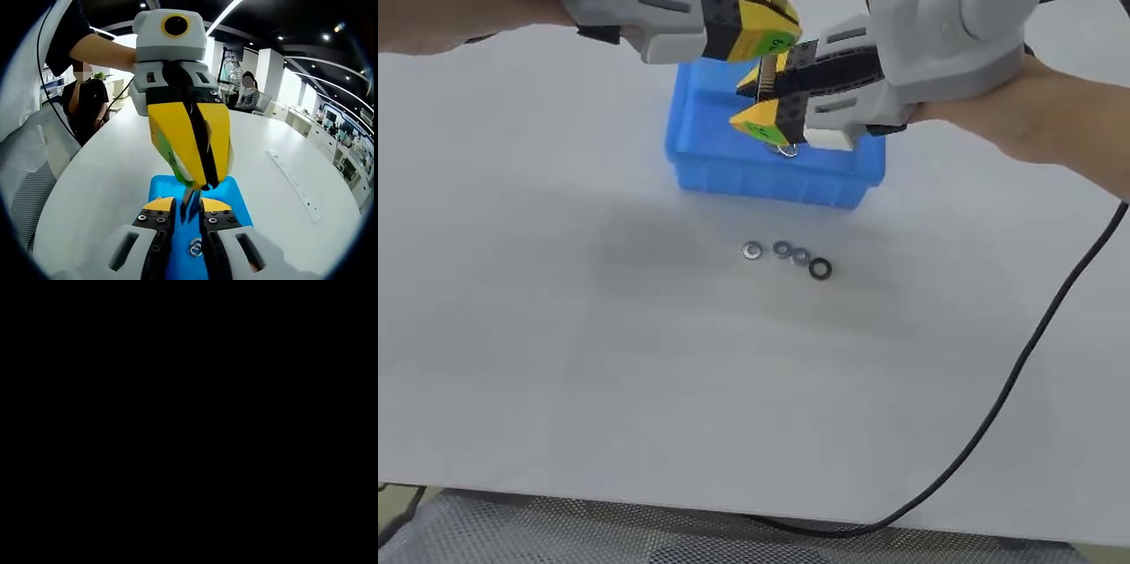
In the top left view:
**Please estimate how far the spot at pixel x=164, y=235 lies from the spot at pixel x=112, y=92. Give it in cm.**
Around 415.6 cm

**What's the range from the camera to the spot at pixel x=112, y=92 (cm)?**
Around 308.4 cm

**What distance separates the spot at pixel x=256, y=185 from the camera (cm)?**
Around 23.2 cm

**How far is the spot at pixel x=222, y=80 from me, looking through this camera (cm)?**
Around 167.0 cm

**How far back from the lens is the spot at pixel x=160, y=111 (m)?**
Around 0.066 m

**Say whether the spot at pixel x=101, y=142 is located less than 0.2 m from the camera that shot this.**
No

